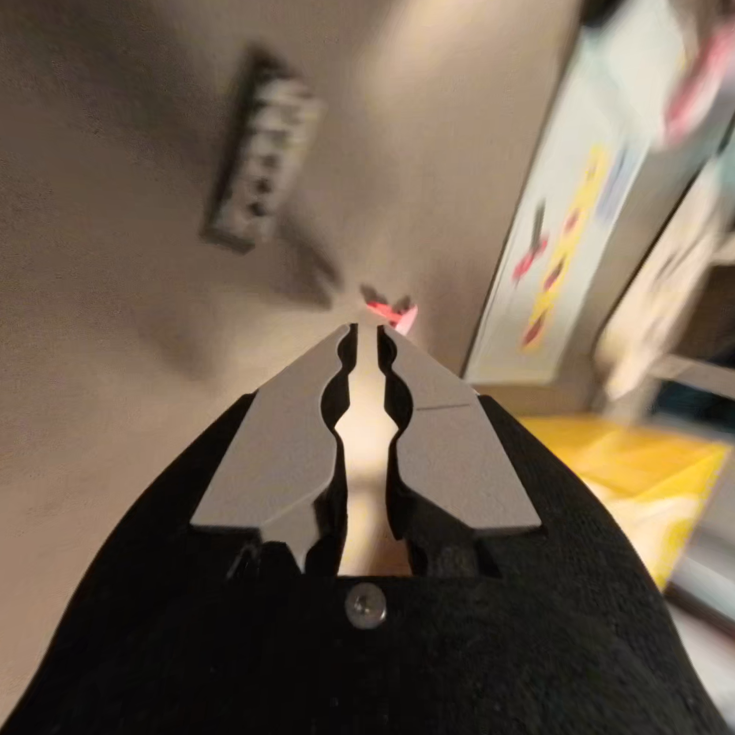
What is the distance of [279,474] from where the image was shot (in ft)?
0.245

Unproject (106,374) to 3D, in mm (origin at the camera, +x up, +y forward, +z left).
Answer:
(-2, 116, 85)

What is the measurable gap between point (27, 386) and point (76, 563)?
71mm

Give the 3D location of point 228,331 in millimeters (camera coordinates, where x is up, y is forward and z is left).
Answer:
(14, 134, 52)

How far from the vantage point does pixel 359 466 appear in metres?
0.203

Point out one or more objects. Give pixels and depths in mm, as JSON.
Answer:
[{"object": "grey studded plate", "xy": [261, 165], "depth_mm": 113}]

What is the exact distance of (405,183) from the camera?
15.5 cm

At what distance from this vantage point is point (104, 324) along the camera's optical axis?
11.1 cm

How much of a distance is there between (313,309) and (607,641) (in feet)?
0.433

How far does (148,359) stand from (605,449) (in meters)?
0.284

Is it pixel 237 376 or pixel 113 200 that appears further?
pixel 237 376

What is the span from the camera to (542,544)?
0.204 feet

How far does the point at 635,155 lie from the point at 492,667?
341 millimetres

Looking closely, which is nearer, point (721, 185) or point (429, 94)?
point (429, 94)

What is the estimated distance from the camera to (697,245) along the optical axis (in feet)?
1.308

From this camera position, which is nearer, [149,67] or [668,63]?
[149,67]

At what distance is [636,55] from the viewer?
18.8 centimetres

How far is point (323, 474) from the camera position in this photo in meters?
0.074
